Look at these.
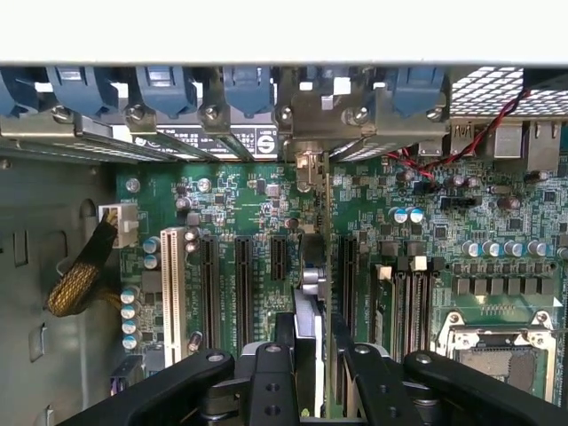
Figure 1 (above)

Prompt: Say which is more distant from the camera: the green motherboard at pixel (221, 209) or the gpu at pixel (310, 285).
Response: green motherboard

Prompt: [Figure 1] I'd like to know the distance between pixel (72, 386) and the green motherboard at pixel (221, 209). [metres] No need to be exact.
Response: 0.12

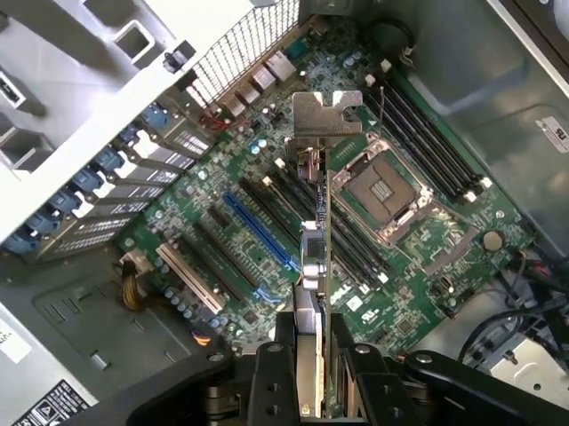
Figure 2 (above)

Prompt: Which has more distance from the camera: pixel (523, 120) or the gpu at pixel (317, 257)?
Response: pixel (523, 120)

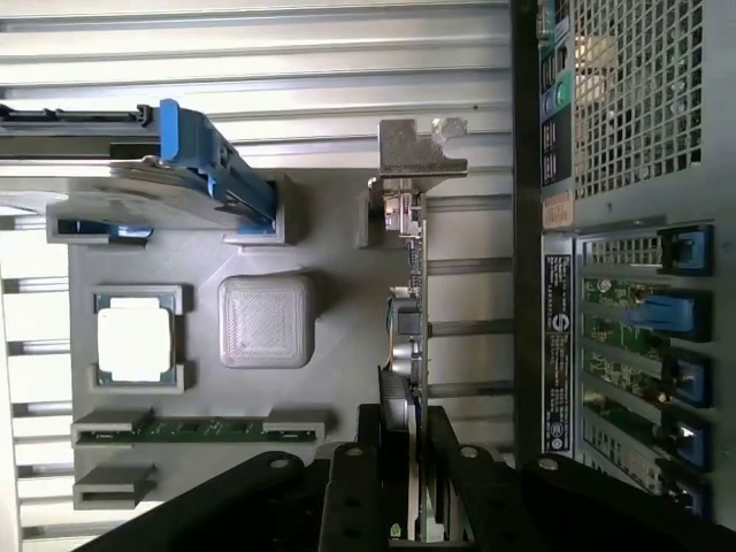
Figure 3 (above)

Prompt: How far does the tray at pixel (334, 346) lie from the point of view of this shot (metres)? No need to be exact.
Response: 0.28

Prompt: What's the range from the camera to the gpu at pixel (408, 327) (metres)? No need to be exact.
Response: 0.14

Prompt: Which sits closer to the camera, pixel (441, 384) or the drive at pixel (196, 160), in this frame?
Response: drive at pixel (196, 160)

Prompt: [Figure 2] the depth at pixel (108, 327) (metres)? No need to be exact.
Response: 0.26

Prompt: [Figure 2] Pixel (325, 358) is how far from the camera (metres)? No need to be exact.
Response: 0.13

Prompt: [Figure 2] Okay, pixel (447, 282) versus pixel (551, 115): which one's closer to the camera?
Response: pixel (551, 115)

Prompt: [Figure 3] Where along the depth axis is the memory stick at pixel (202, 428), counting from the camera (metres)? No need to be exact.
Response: 0.27

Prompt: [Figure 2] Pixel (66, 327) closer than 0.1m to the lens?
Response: No

